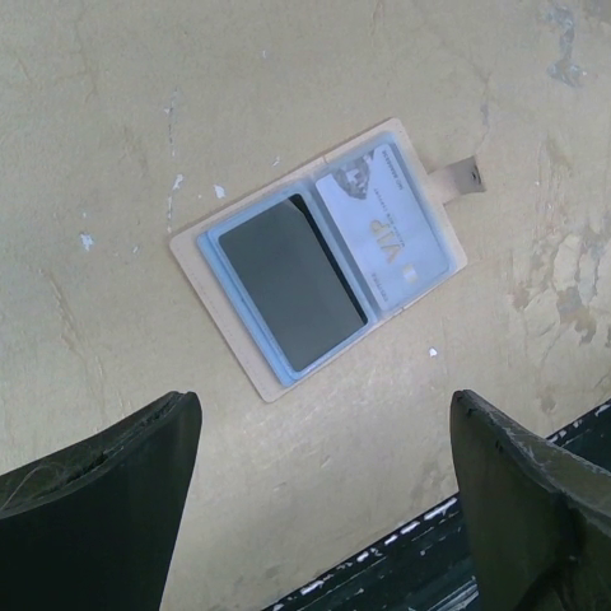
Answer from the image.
- distance from fingertips to the pale credit card near x=372, y=203: 7.7 inches.
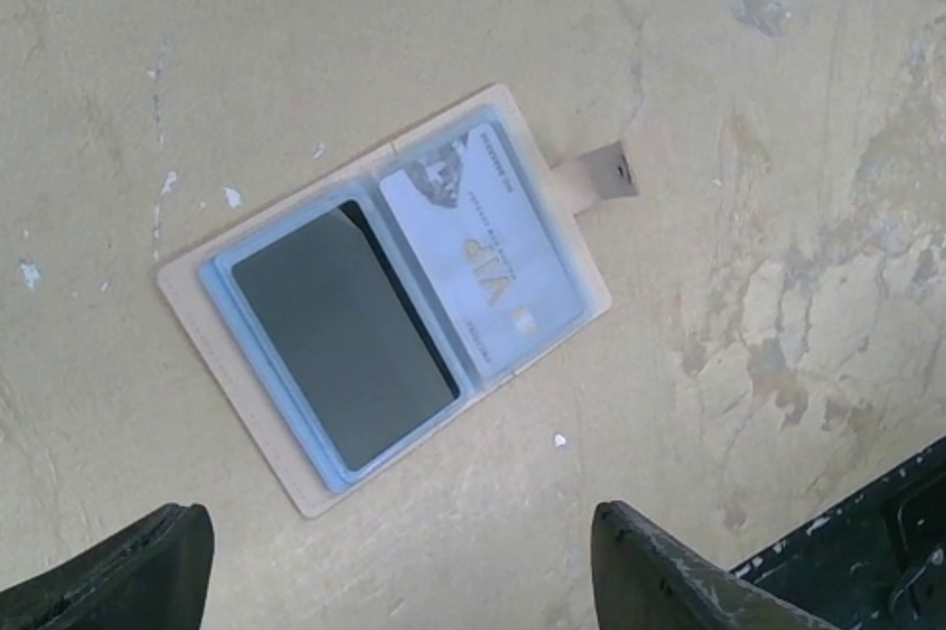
- distance from fingertips to the pale credit card: 7.7 inches.
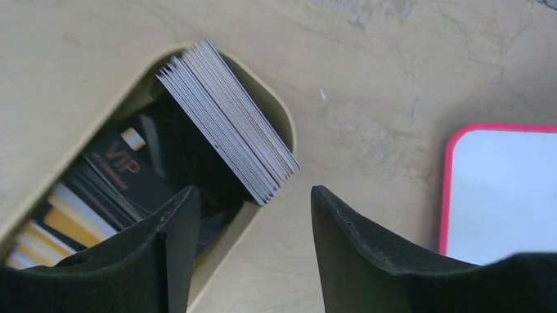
- distance from fingertips to the tan tray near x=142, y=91: 4.4 inches.
